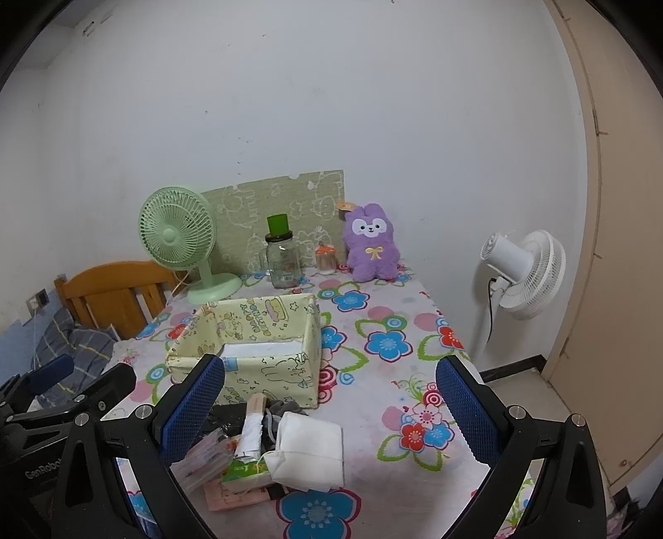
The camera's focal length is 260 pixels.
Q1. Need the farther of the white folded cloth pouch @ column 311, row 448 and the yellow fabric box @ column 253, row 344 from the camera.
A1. The yellow fabric box

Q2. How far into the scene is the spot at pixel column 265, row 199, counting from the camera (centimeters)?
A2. 70.4 centimeters

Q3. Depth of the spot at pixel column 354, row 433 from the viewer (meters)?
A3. 0.270 meters

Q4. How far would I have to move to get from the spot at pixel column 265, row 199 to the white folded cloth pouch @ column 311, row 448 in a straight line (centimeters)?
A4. 65.8 centimeters

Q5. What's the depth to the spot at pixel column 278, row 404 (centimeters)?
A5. 28.6 centimeters

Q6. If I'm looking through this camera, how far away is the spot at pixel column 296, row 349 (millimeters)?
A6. 414 millimeters

